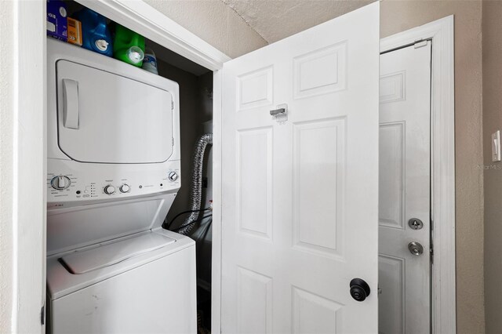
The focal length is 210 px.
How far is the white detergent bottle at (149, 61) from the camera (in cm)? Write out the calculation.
Endpoints: (149, 48), (150, 72)
Physical size ≈ 14.7 cm
Size in the image = √((150 − 149)² + (72 − 48)²) = 24 px
Distance from the camera = focal length × physical size ÷ size in the image = 210 × 14.7 ÷ 24 = 128.6 cm
